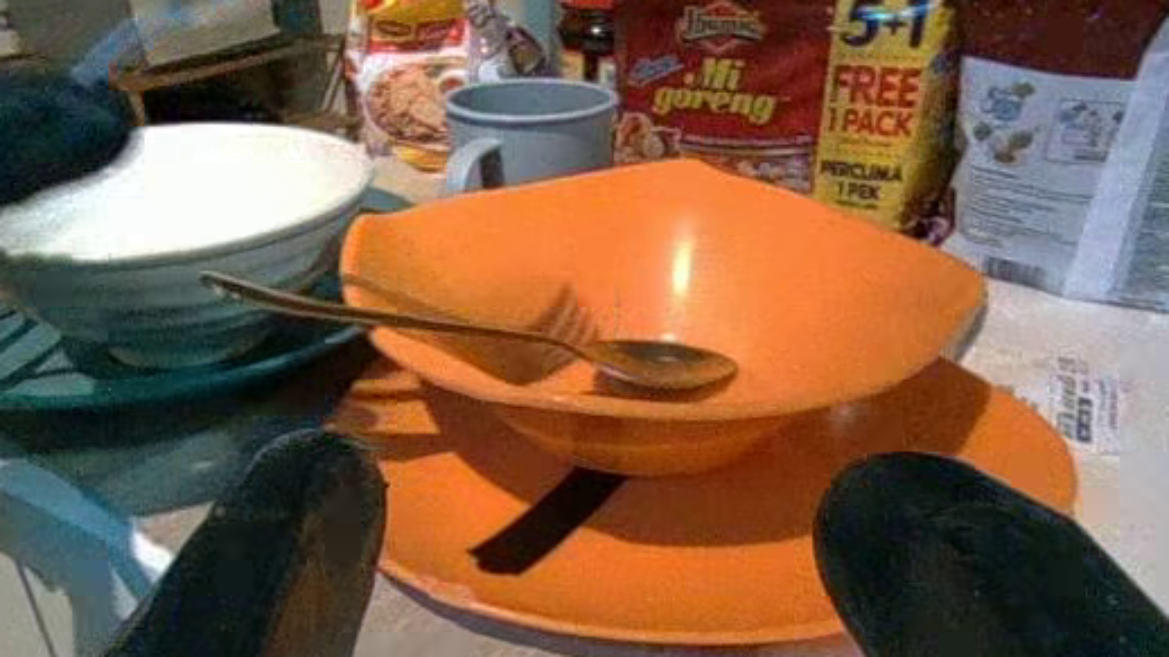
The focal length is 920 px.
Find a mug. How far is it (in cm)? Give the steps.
Location: (538, 127)
Opposite edges: (453, 141), (613, 114)
Size in pixels = sqrt((613 - 453)**2 + (141 - 114)**2) = 162 px
Actual size ~ 7.3 cm
Depth = focal length * actual size / size in pixels = 920 * 7.3 / 162 = 41.5 cm
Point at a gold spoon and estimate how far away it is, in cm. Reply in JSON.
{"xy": [648, 364], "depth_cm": 33.0}
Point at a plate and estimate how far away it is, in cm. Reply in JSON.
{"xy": [520, 538], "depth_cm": 26.2}
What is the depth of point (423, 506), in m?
0.27
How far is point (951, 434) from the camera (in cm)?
29.3
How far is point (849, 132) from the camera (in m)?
0.46
